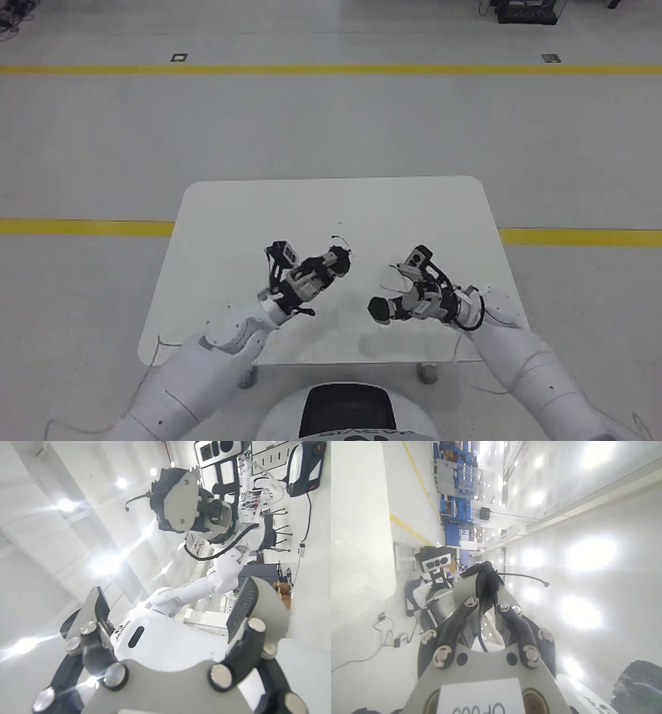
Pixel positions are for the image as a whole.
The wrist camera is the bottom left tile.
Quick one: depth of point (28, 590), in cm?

255.1 centimetres

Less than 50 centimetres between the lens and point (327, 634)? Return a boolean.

False

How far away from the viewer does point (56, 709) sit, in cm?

6.4 centimetres

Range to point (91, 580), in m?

3.374 metres

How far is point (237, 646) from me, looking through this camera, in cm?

7.6 centimetres

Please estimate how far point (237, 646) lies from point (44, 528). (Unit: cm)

350.5 centimetres

